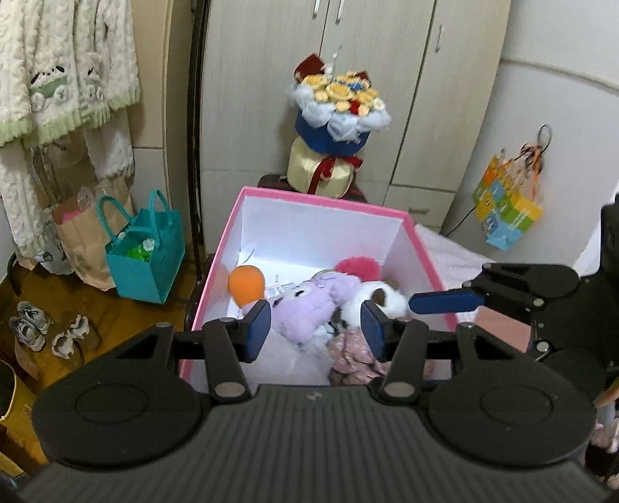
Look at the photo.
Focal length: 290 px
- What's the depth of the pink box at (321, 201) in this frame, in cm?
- 33.6 cm
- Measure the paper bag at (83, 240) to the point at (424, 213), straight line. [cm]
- 133.0 cm
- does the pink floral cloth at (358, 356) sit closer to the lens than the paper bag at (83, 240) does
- yes
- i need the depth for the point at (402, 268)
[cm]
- 33.1 cm
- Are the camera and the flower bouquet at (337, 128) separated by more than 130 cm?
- no
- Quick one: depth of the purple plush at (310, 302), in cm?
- 23.9 cm
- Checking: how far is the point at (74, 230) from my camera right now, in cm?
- 68.5 cm
